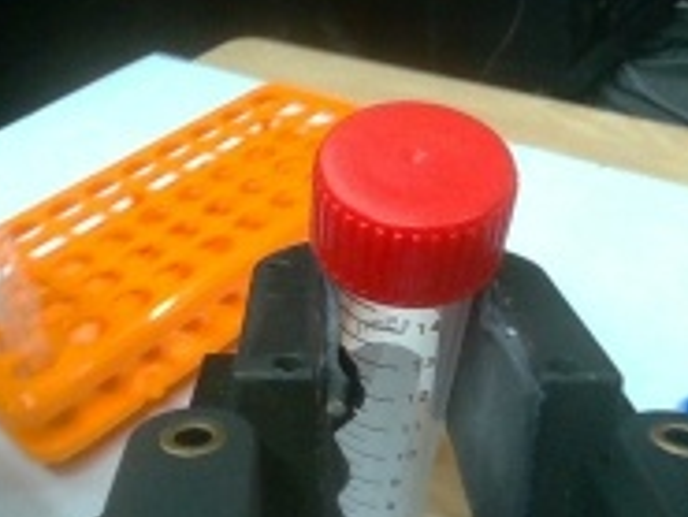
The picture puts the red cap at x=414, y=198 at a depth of 2.6 in.
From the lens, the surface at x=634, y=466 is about 2.5 in away.
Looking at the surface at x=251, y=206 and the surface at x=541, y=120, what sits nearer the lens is the surface at x=251, y=206.
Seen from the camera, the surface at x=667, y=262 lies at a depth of 14.8 in.
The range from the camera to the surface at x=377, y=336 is 3.0 in.
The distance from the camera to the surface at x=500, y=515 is 3.3 in.
